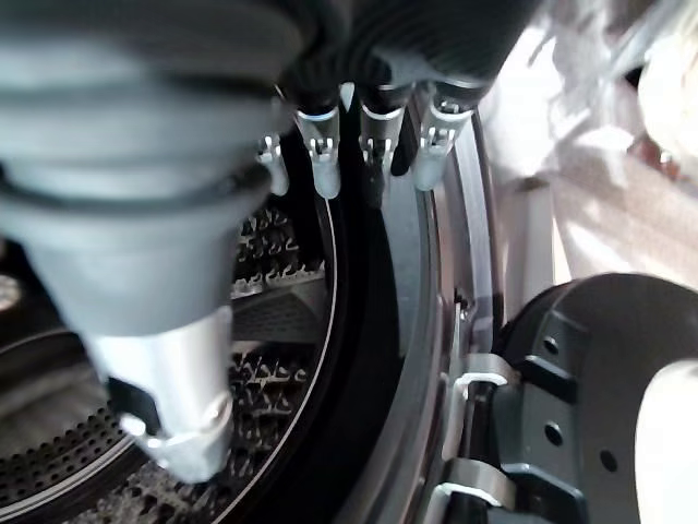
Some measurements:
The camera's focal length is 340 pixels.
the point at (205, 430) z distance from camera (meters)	0.083
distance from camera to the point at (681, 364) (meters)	0.208
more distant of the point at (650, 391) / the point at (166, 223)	point at (650, 391)
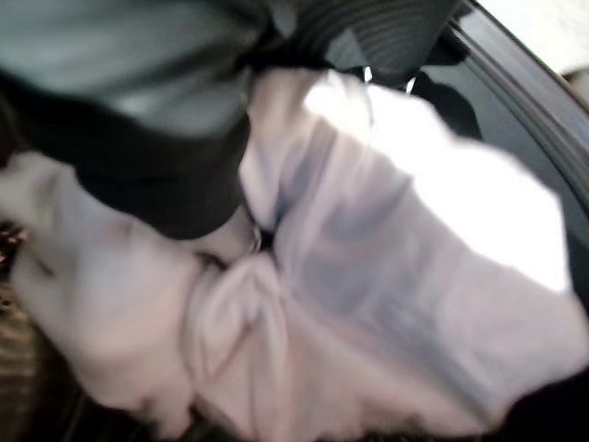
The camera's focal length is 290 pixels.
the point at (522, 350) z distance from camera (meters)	0.095
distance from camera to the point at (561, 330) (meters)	0.093
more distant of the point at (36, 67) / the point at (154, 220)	point at (154, 220)
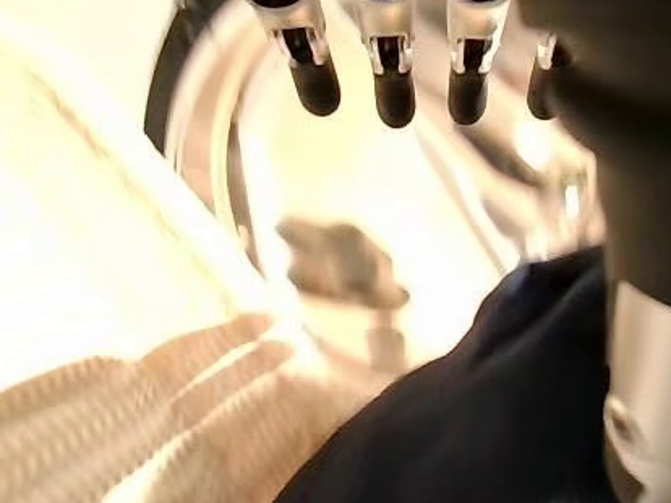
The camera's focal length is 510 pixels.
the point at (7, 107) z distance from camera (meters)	0.260
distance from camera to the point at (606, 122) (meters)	0.058
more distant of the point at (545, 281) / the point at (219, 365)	point at (219, 365)
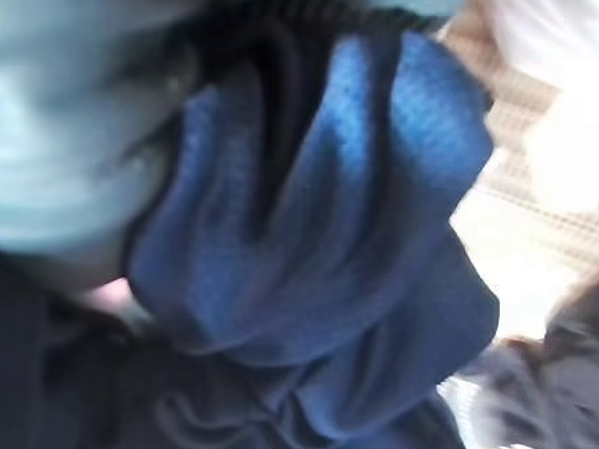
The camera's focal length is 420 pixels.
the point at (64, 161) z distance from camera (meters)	0.067
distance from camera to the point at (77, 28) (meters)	0.056
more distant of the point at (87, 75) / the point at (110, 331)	point at (110, 331)
